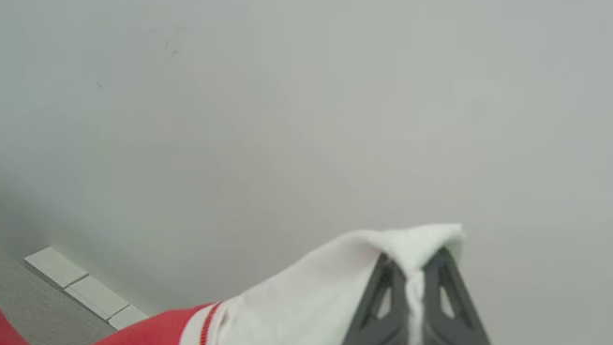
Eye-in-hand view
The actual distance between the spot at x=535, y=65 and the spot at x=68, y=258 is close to 71.8 centimeters.
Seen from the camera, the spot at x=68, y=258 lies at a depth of 76.7 centimeters.
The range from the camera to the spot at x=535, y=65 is 33.1 centimeters.
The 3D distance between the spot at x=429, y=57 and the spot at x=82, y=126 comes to 44.9 centimeters.
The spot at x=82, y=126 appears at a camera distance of 63.0 centimeters.
